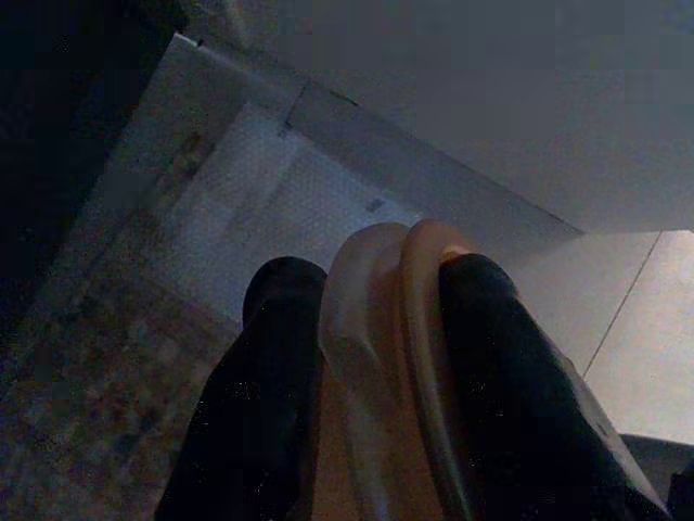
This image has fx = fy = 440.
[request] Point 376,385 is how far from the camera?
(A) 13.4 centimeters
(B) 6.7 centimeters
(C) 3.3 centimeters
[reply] B
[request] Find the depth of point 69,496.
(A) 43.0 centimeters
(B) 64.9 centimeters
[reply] B
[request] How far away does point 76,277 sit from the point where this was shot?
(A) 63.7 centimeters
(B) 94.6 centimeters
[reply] A
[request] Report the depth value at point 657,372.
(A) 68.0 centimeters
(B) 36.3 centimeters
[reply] A
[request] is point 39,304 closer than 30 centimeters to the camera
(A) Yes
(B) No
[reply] B
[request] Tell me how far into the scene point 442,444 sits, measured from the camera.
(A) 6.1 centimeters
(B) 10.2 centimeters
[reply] A
